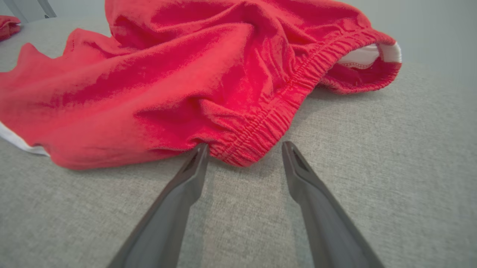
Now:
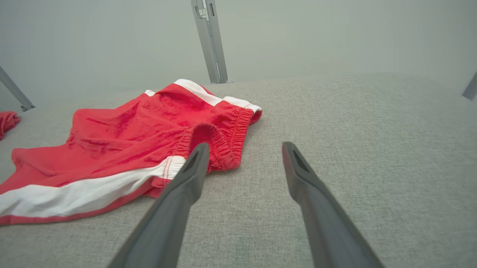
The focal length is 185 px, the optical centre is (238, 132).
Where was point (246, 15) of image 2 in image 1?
out of view
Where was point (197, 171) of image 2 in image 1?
on the gripper
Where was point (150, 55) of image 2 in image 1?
out of view
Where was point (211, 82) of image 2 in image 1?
hidden
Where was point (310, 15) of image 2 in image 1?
out of view
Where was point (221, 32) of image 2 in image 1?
out of view
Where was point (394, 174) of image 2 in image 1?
out of view
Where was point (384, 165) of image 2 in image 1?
out of view
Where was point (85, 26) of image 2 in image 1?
out of view
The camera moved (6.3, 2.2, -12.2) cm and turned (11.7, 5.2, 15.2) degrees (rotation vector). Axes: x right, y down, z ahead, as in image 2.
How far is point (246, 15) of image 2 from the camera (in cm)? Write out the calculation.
In image 1: out of view, so can't triangulate
Estimated depth ≈ 58.0 cm
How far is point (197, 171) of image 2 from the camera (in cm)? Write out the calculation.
In image 1: it moves with the camera, so can't triangulate
Estimated depth ≈ 8.5 cm
